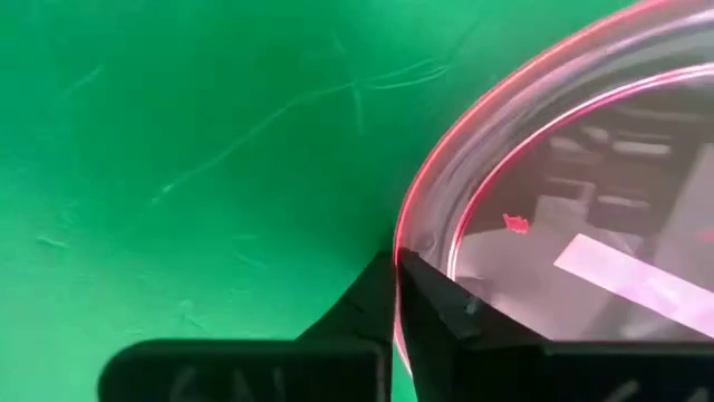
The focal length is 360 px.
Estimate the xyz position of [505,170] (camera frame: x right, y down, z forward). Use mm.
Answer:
(43, -10, 106)

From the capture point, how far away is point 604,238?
0.372ft

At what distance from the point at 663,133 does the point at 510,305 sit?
6.8 centimetres

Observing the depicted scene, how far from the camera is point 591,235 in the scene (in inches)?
4.44

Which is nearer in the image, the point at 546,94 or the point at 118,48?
the point at 118,48

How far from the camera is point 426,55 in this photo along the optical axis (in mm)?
92

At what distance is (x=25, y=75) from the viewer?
7.7 cm

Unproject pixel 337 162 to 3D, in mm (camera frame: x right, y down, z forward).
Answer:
(-6, -11, 99)

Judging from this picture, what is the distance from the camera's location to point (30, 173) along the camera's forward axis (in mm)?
84

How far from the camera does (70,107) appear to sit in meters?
0.080

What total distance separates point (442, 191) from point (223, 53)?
69 mm

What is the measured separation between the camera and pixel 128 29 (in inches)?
3.02

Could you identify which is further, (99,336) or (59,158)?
(99,336)

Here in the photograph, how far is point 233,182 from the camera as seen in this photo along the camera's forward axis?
0.314 feet

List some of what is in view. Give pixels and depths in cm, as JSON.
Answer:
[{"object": "pink plate", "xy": [580, 201], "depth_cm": 10.9}]

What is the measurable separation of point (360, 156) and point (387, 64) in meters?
0.025

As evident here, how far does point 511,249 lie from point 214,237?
89 millimetres
